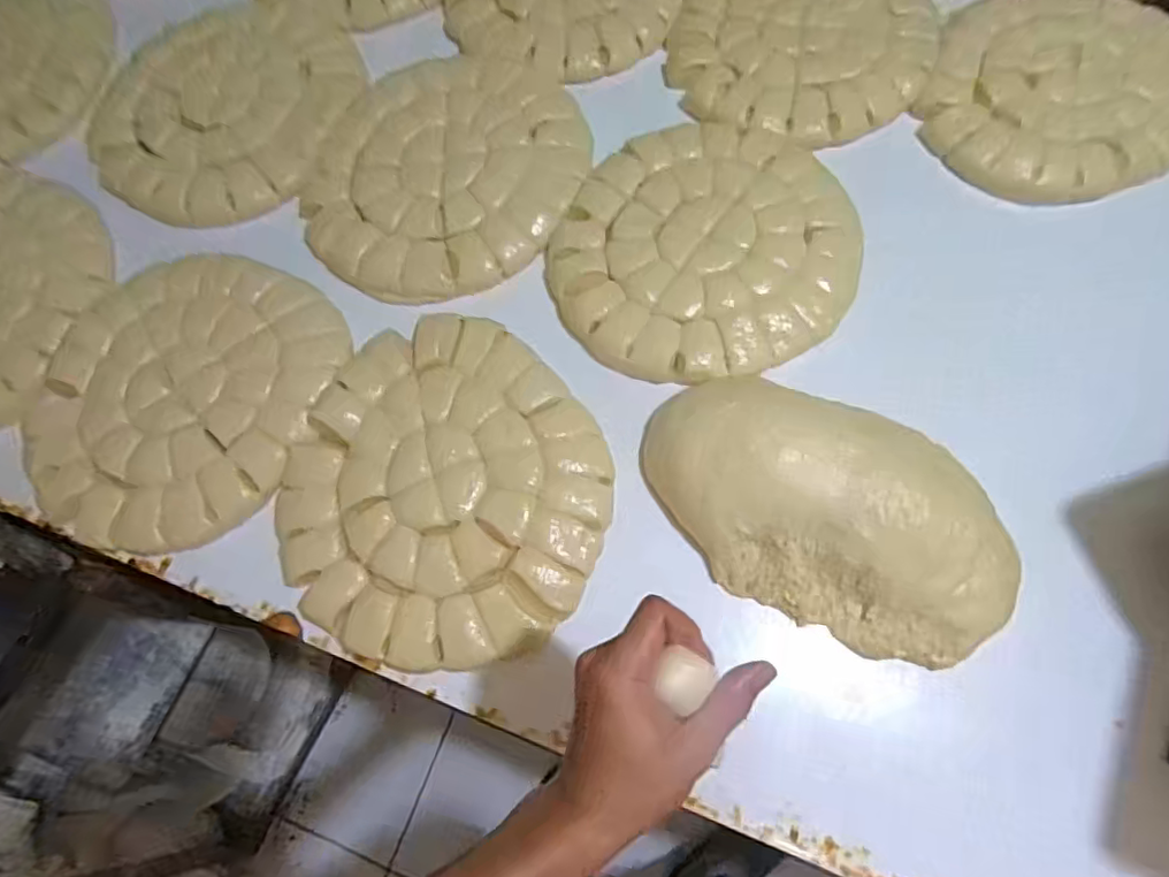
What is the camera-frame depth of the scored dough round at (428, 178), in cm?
74.0
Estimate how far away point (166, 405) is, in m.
0.640
